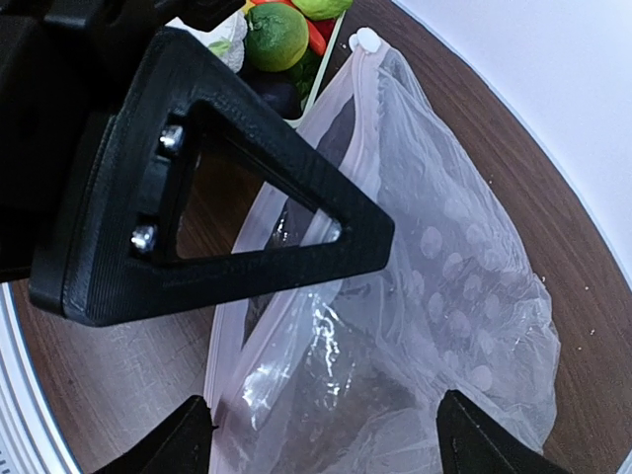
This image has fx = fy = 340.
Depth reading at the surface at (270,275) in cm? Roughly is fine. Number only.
8
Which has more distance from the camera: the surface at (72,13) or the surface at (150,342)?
surface at (150,342)
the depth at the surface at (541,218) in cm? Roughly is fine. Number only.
37
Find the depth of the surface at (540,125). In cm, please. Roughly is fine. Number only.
42
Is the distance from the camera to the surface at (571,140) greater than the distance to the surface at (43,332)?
Yes
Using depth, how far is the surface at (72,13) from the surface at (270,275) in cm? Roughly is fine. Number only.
7
